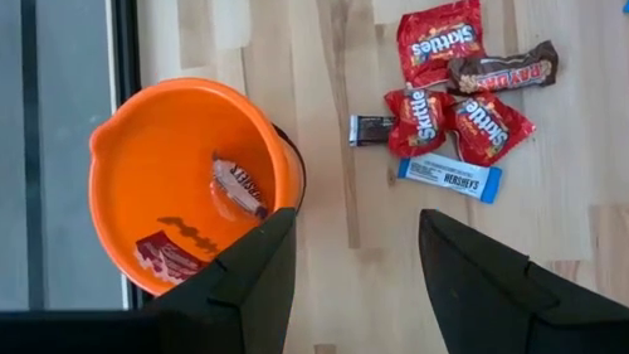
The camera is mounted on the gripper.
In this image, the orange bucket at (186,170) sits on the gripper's left.
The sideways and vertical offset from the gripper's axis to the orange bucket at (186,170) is 6 inches left and 4 inches down.
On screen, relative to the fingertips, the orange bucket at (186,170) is higher.
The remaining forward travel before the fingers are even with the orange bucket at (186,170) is 11 inches.
